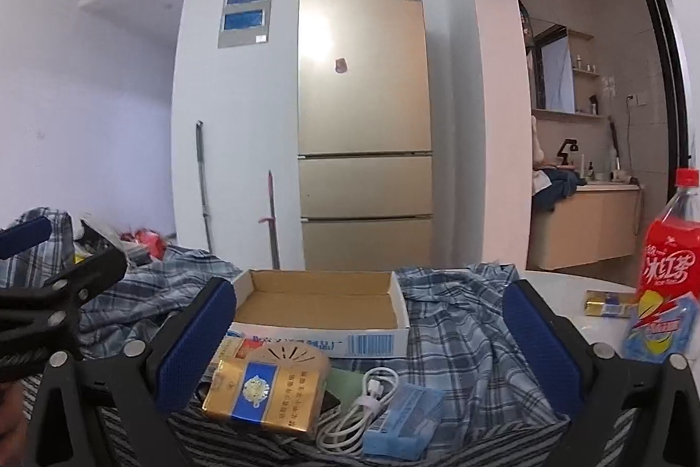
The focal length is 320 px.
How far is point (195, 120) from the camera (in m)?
1.697
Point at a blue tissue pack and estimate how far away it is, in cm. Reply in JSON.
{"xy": [403, 431], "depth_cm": 18.1}
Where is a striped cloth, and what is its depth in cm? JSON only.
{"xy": [498, 431], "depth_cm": 15.6}
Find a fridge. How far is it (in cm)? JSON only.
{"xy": [362, 61], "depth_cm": 118.9}
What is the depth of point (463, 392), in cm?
25.0
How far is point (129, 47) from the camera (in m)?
2.517
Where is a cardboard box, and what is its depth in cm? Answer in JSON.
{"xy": [342, 314], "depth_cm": 42.9}
